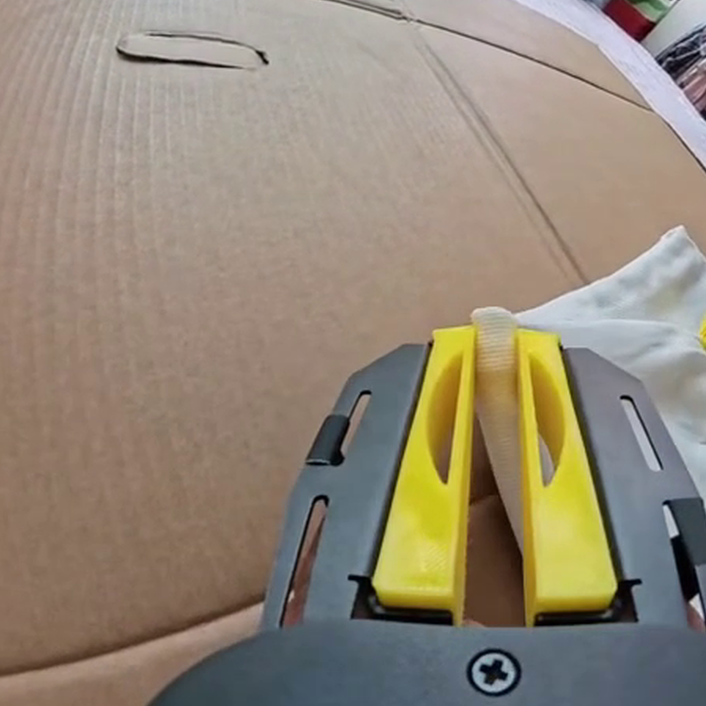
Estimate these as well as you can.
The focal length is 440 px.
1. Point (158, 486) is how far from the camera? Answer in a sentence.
The z-distance from the camera to point (158, 486) is 0.18 m.
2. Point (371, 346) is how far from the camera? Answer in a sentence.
The z-distance from the camera to point (371, 346) is 0.25 m.
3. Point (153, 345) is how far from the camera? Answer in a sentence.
The z-distance from the camera to point (153, 345) is 0.21 m.
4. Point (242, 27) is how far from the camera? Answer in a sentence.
The z-distance from the camera to point (242, 27) is 0.36 m.
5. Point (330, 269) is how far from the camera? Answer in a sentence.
The z-distance from the camera to point (330, 269) is 0.27 m.
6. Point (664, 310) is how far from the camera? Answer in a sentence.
The z-distance from the camera to point (664, 310) is 0.35 m.
